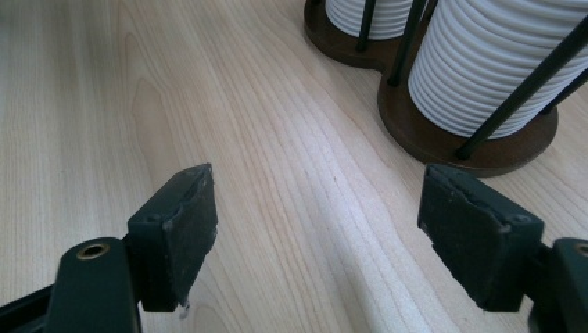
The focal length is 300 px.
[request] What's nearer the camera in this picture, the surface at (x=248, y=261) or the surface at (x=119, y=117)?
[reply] the surface at (x=248, y=261)
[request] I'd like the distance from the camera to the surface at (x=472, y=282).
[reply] 7.6 centimetres
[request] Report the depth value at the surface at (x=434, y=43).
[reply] 15.8 centimetres
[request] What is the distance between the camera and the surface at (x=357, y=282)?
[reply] 15.5 centimetres
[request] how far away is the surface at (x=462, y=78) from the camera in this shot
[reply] 15.0 centimetres
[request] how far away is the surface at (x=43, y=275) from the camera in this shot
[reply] 16.5 centimetres
